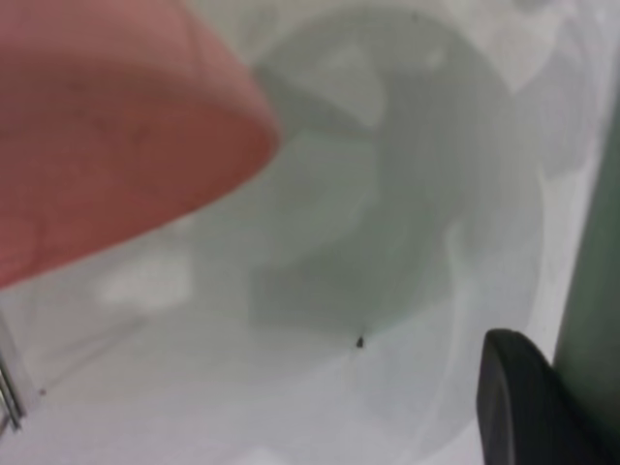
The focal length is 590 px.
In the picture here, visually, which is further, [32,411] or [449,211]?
[449,211]

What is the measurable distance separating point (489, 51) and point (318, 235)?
14.3cm

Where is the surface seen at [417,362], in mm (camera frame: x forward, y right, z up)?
(280, 47, -58)

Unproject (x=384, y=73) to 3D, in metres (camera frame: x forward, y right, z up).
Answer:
(0.280, 0.032, 0.079)

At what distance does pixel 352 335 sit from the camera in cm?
26.4

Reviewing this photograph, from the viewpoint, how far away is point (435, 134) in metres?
0.293

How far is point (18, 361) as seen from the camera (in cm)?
20.1

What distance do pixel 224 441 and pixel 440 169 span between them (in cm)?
16.1

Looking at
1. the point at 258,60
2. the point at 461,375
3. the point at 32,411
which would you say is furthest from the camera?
the point at 461,375

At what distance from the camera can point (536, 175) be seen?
325 millimetres

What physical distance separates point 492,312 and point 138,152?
0.190m

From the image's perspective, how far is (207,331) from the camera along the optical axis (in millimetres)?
232

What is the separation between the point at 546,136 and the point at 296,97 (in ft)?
0.506

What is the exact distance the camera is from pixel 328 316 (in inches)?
10.19

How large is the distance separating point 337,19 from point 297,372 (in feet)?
0.517

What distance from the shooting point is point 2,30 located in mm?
203

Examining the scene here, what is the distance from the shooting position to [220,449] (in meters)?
0.232

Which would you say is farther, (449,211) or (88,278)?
(449,211)

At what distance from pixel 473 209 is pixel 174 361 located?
0.165m

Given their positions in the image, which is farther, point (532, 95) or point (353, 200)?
point (532, 95)

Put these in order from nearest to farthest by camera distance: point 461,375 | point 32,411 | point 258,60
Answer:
1. point 32,411
2. point 258,60
3. point 461,375

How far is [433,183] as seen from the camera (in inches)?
11.44

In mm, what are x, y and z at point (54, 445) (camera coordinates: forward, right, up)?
(205, -89, -70)
